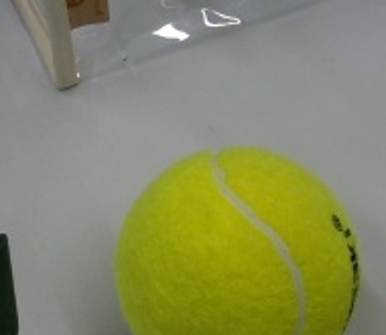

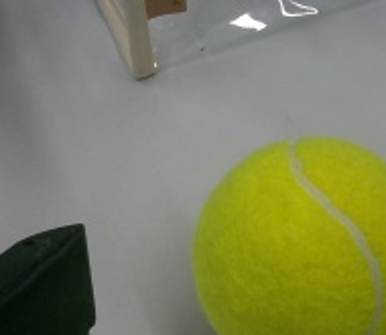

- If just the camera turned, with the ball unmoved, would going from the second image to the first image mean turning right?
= yes
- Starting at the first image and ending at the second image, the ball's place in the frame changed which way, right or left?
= right
